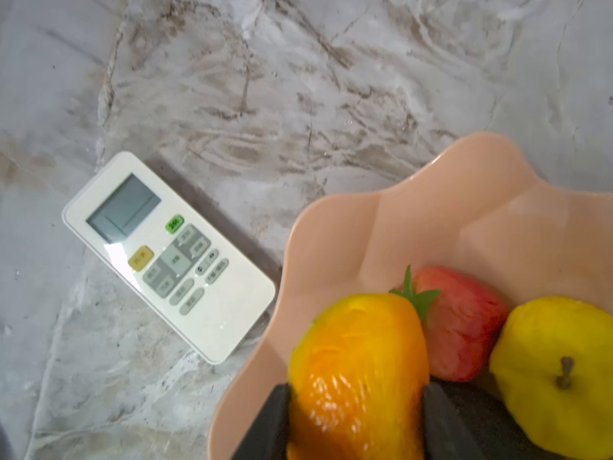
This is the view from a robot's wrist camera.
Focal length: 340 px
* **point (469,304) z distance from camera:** 15.7 centimeters.
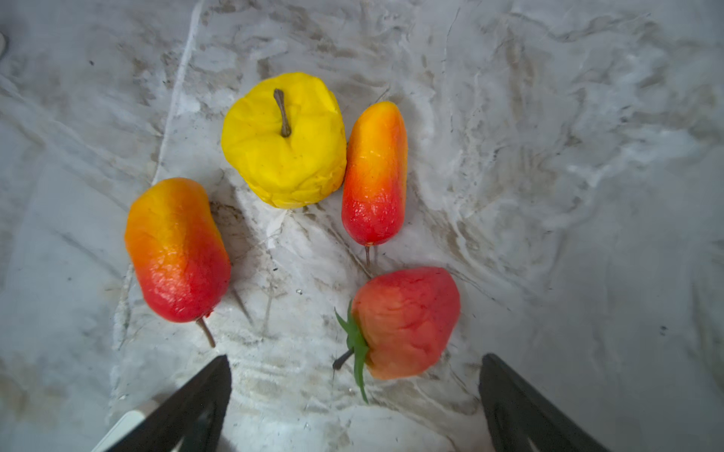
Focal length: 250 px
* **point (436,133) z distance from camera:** 19.2 centimeters.
